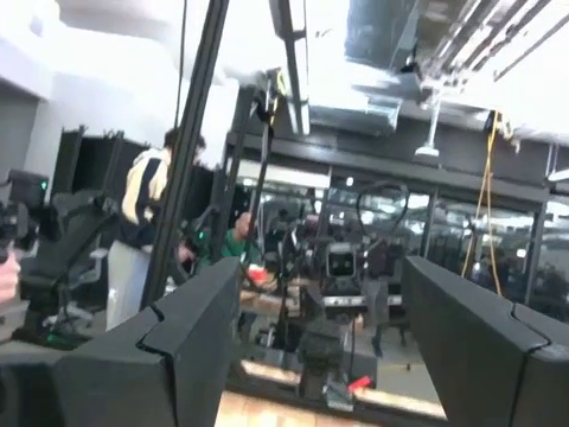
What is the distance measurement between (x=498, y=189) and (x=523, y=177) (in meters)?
0.341

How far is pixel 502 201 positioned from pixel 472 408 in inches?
205.42

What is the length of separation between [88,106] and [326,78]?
8.002ft

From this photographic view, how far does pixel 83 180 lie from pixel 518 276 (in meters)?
4.881

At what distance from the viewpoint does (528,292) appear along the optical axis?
14.761 feet

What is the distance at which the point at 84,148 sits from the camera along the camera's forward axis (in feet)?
12.017

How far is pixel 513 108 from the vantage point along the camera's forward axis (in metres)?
3.825

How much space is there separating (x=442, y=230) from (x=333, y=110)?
1.964 m

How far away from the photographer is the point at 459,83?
356.7 cm

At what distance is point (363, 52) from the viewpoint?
10.338ft

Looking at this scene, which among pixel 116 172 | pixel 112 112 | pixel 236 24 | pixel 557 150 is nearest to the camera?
pixel 236 24

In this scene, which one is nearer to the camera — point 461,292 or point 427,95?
point 461,292

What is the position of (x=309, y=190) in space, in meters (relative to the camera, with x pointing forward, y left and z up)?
(4.792, -0.318, 0.288)

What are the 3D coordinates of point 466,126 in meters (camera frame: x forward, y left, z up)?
(4.681, -2.244, 1.075)

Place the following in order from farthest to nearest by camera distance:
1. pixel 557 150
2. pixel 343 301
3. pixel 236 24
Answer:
1. pixel 557 150
2. pixel 236 24
3. pixel 343 301

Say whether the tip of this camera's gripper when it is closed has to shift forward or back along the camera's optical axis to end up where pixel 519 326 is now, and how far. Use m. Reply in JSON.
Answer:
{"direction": "back", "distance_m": 0.045}

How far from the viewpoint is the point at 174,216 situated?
83.2cm

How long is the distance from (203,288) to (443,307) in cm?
5.2

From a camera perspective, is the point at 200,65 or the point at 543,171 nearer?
the point at 200,65

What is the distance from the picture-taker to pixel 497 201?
4.598 meters

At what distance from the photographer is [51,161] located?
3.920 m

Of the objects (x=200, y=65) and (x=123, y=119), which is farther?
(x=123, y=119)

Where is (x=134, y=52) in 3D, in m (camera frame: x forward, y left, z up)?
(3.995, 1.549, 1.663)

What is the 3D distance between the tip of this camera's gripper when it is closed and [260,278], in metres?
2.098

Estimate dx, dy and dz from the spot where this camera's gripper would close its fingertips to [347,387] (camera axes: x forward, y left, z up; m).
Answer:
(0.707, -0.122, -0.351)

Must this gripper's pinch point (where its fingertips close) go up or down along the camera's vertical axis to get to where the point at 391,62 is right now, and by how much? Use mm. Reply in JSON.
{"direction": "up", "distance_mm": 1290}

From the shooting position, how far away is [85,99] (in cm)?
397.6
